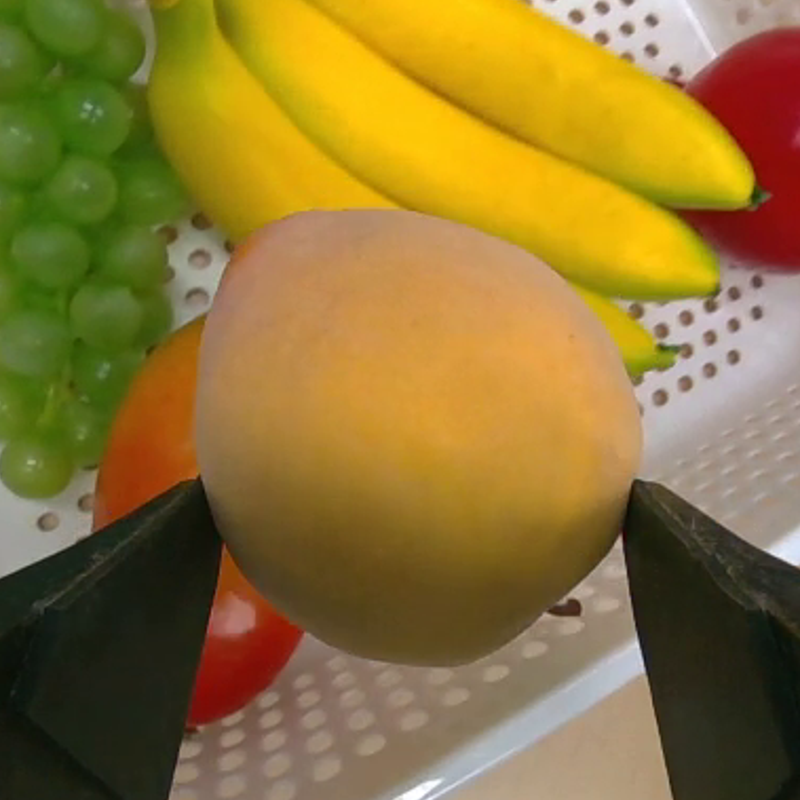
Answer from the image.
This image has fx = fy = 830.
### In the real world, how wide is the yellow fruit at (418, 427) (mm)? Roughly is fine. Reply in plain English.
Close to 67 millimetres.

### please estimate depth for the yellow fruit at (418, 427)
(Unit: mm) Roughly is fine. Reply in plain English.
I'd say 110 millimetres.

